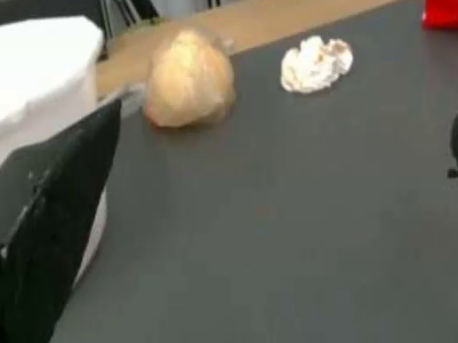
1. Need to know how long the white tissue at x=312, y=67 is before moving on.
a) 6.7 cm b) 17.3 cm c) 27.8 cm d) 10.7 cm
a)
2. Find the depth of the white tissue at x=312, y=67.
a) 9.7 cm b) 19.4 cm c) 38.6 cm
c)
